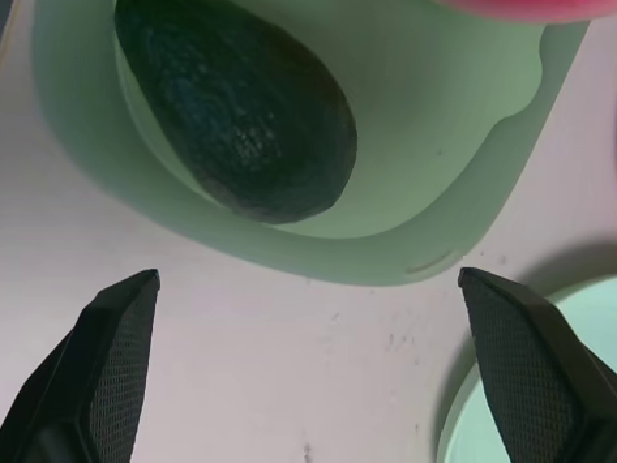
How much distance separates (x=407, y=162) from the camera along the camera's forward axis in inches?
9.52

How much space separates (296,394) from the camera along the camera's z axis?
253 mm

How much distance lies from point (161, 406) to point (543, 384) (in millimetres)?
190

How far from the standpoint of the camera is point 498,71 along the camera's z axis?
0.246 metres

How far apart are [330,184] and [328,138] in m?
0.015

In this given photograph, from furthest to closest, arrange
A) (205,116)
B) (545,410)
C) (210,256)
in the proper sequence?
1. (210,256)
2. (205,116)
3. (545,410)

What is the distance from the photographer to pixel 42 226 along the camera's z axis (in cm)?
19.3

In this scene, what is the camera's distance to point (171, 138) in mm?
171

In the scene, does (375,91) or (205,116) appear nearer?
(205,116)

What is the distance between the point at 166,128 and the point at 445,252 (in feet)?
0.496

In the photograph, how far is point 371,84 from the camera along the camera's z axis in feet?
0.754

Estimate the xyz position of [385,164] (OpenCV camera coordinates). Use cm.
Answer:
(3.5, -3.0, 23.9)

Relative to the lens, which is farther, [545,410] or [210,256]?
[210,256]

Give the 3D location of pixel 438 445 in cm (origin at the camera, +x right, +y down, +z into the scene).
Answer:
(7.2, 11.9, 28.5)

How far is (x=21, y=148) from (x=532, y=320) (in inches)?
6.78

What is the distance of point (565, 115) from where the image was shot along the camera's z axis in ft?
0.862

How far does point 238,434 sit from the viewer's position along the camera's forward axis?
0.249 metres

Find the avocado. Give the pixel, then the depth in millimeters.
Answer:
(238, 99), 156 millimeters
